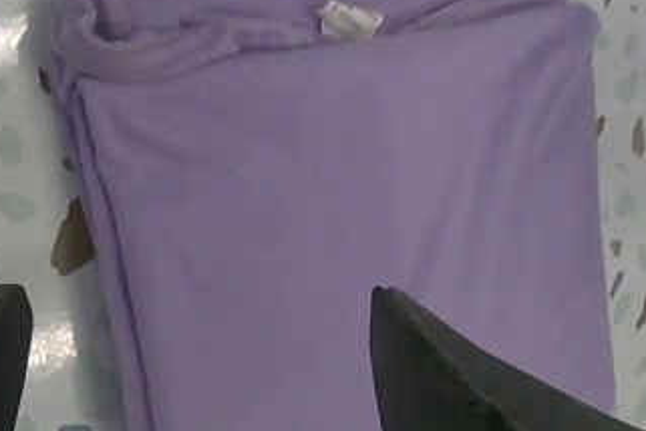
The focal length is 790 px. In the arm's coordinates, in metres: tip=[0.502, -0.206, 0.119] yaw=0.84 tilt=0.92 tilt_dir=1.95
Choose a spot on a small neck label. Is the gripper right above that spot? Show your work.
Small neck label: pixel (345, 21)
Where the gripper would land: (29, 232)
Offset right in the image ≈ 0.118 m
Offset up in the image ≈ 0.074 m
Image right, in the arm's axes = (cos(yaw), sin(yaw)) = (cos(0.84), sin(0.84)) = (0.667, 0.745)
Image up, in the arm's axes = (-sin(yaw), cos(yaw)) = (-0.745, 0.667)
Move = offset right * image right + offset up * image up = 0.118 * (0.667, 0.745) + 0.074 * (-0.745, 0.667) = (0.024, 0.137) m
Goal = tip + move = (0.502, -0.206) + (0.024, 0.137) = (0.526, -0.069) m
Length of the move = sqrt(0.024^2 + 0.137^2) = 0.139 m
Lined up (within 0.02 m)? 0.139 >= 0.02, so no
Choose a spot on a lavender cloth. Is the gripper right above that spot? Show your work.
Lavender cloth: pixel (274, 172)
Where the gripper would land: (29, 232)
Offset right in the image ≈ 0.079 m
Offset up in the image ≈ 0.018 m
Image right, in the arm's axes = (cos(yaw), sin(yaw)) = (cos(0.84), sin(0.84)) = (0.667, 0.745)
Image up, in the arm's axes = (-sin(yaw), cos(yaw)) = (-0.745, 0.667)
Move = offset right * image right + offset up * image up = 0.079 * (0.667, 0.745) + 0.018 * (-0.745, 0.667) = (0.039, 0.071) m
Goal = tip + move = (0.502, -0.206) + (0.039, 0.071) = (0.541, -0.135) m
Length of the move = sqrt(0.039^2 + 0.071^2) = 0.081 m
Lined up (within 0.02 m)? 0.081 >= 0.02, so no
